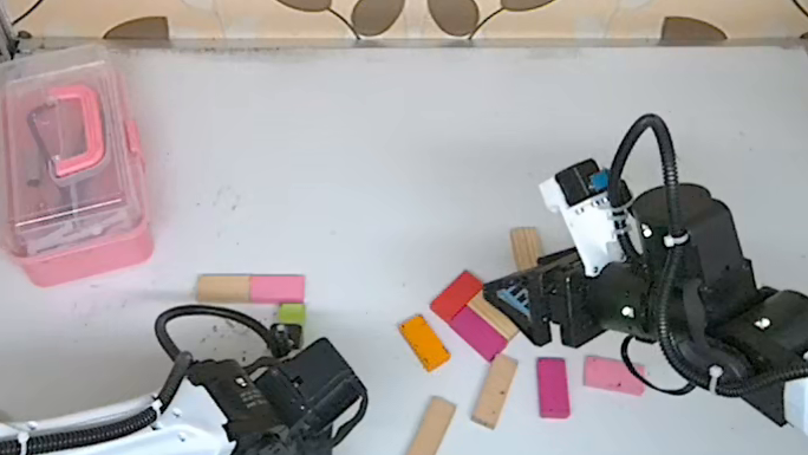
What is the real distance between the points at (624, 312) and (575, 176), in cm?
11.5
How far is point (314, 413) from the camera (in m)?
0.689
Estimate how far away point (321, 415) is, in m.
0.691
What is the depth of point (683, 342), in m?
0.623
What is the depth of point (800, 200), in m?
1.065
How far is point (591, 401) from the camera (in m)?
0.905
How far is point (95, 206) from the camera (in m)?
0.923
